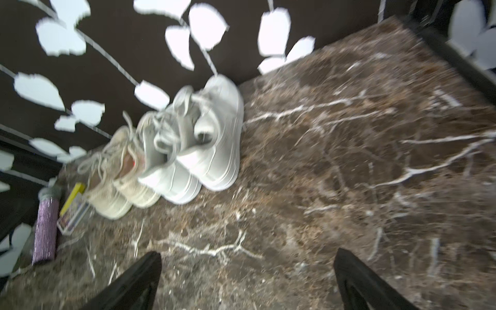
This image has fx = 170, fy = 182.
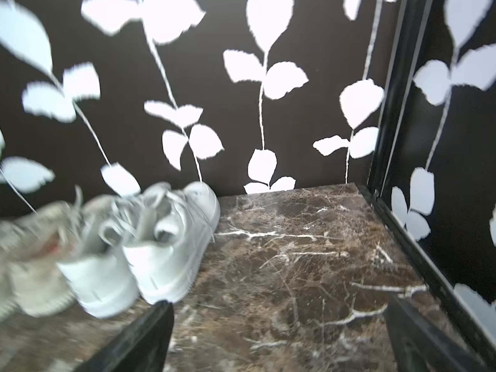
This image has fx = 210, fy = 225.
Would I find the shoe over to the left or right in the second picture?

Left

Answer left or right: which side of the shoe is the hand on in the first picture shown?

Right

